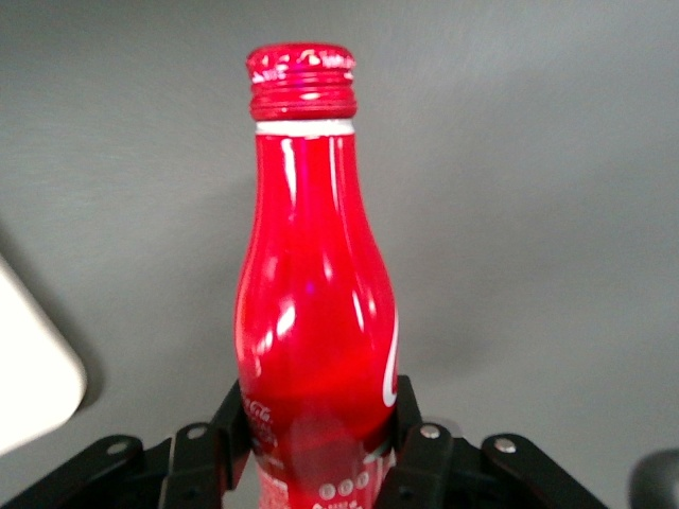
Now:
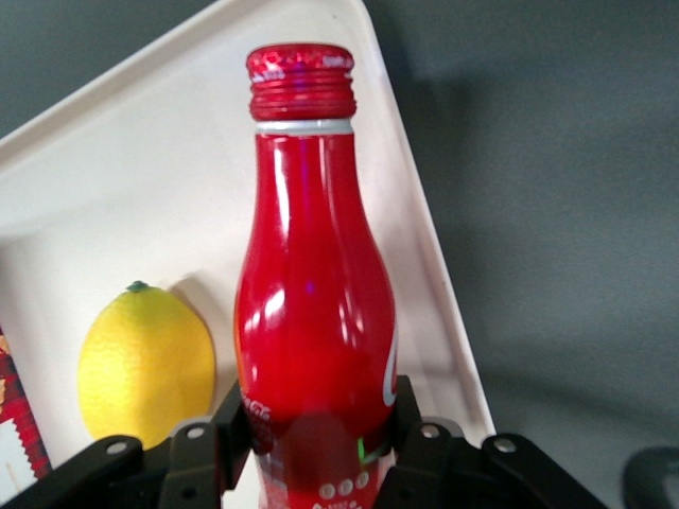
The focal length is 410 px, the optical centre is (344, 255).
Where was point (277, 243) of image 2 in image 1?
moved
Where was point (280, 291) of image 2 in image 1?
moved
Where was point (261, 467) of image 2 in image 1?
moved
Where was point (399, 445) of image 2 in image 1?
on the gripper
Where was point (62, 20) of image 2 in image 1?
out of view
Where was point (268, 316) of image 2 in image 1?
moved
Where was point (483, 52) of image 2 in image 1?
out of view
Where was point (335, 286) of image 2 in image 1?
moved
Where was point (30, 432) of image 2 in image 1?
out of view
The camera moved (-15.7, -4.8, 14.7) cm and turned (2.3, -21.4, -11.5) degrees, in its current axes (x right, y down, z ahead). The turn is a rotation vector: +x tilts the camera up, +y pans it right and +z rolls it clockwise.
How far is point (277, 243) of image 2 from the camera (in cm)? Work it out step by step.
Same point in image 1: it moved, so can't triangulate
Estimated depth ≈ 10.8 cm
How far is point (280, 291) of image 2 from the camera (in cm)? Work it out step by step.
Same point in image 1: it moved, so can't triangulate
Estimated depth ≈ 10.9 cm
